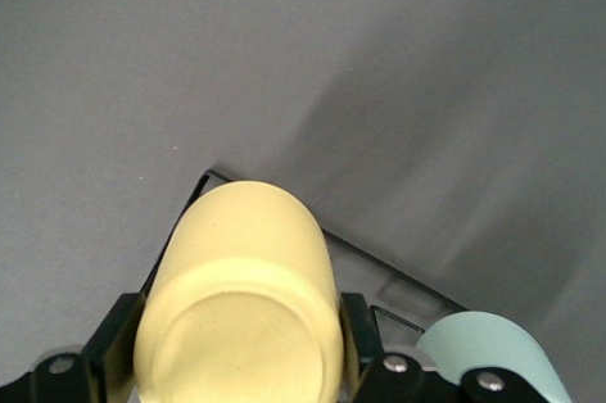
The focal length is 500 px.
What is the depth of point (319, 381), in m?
0.133
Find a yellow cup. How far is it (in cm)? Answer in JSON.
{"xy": [240, 339], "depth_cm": 13.2}
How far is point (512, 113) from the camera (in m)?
0.330
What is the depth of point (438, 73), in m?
0.327
